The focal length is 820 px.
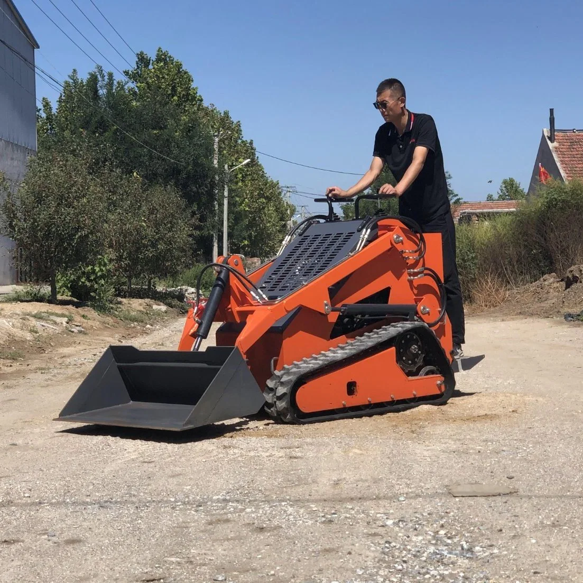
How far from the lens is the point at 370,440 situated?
221 inches

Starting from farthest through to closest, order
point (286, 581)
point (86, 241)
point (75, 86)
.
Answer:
point (75, 86) → point (86, 241) → point (286, 581)

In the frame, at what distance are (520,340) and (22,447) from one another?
9.50 metres

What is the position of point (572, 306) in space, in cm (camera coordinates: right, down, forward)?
(622, 33, 1812)

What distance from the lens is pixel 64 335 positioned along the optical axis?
15352 mm

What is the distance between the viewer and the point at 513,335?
14.2 m

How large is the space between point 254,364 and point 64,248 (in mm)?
13737

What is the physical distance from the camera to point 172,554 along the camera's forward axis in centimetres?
345

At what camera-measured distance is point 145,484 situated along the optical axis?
14.8 feet

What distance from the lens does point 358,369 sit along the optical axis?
6.41 metres

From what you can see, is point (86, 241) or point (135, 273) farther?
point (135, 273)

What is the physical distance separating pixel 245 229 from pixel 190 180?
51.2 ft

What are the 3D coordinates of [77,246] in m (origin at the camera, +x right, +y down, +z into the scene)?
(-5.01, -1.06, 19.17)

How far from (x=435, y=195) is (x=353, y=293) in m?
1.41

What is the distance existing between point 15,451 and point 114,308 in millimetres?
15673

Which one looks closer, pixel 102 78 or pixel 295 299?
pixel 295 299

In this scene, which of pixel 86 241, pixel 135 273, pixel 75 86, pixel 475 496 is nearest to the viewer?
pixel 475 496

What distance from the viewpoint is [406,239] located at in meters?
7.12

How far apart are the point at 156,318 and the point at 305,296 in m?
16.0

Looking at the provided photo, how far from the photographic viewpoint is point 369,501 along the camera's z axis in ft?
13.6

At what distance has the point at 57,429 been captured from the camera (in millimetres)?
6238

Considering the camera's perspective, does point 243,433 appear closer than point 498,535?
No

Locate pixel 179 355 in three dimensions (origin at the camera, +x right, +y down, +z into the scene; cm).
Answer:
(-83, 48, 607)
